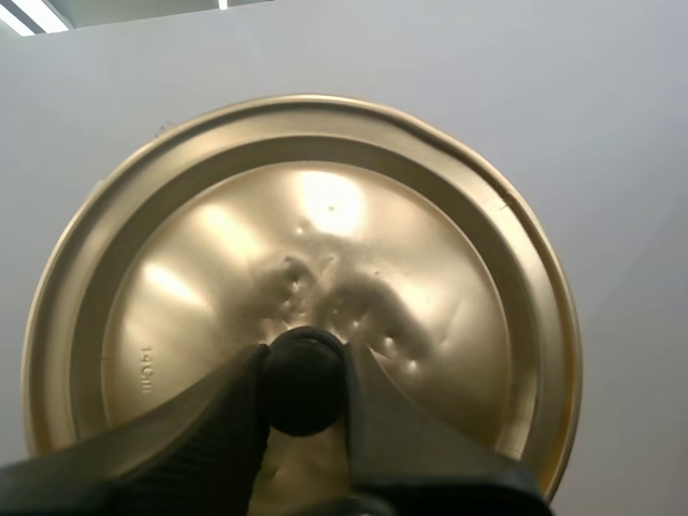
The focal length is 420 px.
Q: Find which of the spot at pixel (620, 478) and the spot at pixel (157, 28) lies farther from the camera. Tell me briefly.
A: the spot at pixel (620, 478)
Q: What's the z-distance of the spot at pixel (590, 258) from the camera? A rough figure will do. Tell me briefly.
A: 0.49 m from the camera.
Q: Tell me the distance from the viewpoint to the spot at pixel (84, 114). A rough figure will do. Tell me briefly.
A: 0.32 m or so.
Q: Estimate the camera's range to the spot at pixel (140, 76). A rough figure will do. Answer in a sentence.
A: It's roughly 0.32 m from the lens.
